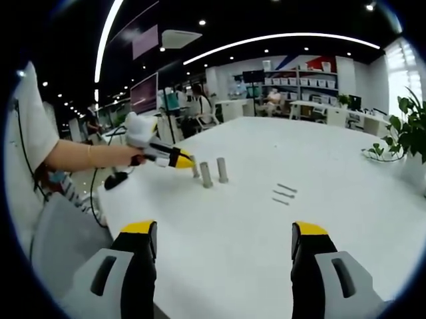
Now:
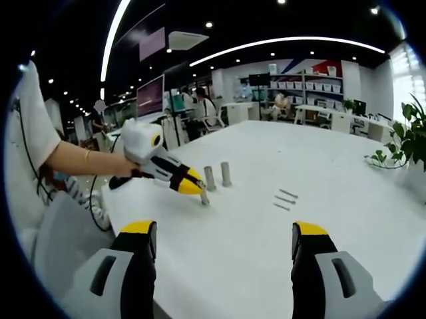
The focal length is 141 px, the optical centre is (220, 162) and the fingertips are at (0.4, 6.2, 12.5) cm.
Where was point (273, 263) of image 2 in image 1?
[272, 260]
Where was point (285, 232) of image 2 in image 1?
[284, 227]
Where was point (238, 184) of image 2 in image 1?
[234, 180]
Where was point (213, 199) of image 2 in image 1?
[210, 194]
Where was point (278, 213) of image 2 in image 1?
[276, 208]
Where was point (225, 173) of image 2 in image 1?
[222, 169]
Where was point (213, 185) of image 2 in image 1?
[209, 181]
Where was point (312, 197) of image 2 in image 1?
[309, 191]
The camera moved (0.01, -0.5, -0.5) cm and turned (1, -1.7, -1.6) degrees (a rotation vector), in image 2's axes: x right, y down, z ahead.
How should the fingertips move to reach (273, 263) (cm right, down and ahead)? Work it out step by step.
In image 1: (272, 260)
Lens distortion: too large to triangulate
Depth by eye ≈ 16.4 cm
Right of the camera ≈ 8.1 cm
Down from the camera ≈ 15.5 cm
Offset = (right, down, depth) - fingertips = (8.1, 15.5, 16.4) - (0.4, 6.2, 12.5) = (7.7, 9.3, 3.9) cm
If I closed now, would that point be between the fingertips? no
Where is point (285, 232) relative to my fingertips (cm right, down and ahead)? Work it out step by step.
In image 1: (284, 227)
Lens distortion: too large to triangulate
Depth by eye ≈ 21.4 cm
Right of the camera ≈ 11.8 cm
Down from the camera ≈ 12.7 cm
Offset = (right, down, depth) - fingertips = (11.8, 12.7, 21.4) - (0.4, 6.2, 12.5) = (11.4, 6.5, 8.9) cm
If I closed now, would that point be between the fingertips? no
